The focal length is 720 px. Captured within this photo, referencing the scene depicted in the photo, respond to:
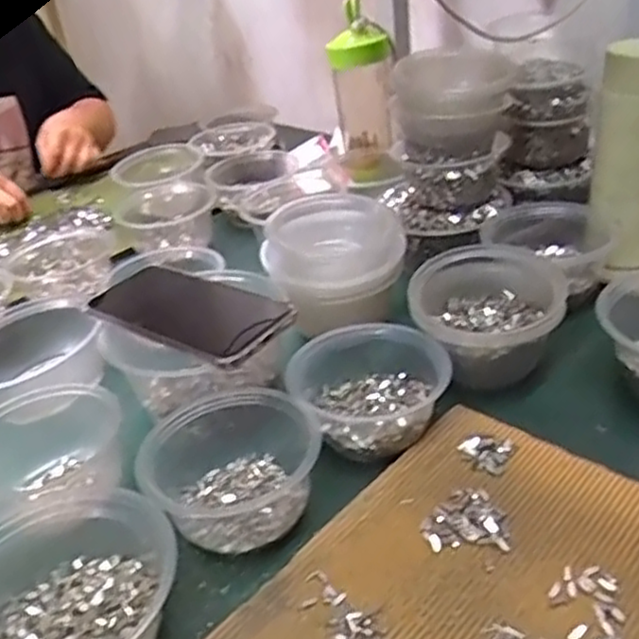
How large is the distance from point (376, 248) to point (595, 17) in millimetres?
309

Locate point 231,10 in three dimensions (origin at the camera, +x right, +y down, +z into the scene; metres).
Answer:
(-0.154, -0.537, 1.260)

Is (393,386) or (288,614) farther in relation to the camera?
(393,386)

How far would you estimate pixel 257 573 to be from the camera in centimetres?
45.0

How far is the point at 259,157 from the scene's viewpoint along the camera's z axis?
0.907m

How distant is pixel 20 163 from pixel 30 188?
0.057 m

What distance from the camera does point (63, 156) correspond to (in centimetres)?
100.5

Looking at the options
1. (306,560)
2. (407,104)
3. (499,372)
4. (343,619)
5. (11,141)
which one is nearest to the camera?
(343,619)

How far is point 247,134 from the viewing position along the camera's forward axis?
3.248ft

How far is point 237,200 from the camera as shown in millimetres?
892

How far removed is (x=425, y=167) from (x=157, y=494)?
1.304ft

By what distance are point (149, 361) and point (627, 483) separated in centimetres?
35.1

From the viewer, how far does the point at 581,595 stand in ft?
1.277

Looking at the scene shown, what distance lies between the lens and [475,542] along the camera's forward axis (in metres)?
0.430

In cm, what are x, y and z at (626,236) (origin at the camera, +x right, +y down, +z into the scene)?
(28.3, -7.6, 66.6)

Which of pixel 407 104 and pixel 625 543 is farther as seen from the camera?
pixel 407 104

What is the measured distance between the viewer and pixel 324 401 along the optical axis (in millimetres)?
551

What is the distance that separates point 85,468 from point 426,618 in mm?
276

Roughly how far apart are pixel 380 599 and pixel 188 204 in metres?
0.603

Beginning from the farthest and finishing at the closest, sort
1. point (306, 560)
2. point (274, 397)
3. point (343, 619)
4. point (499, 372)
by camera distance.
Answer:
1. point (499, 372)
2. point (274, 397)
3. point (306, 560)
4. point (343, 619)

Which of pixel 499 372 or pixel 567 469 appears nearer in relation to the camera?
pixel 567 469

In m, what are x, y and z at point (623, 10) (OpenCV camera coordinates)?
(0.289, -0.293, 0.686)

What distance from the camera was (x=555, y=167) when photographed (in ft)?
2.407
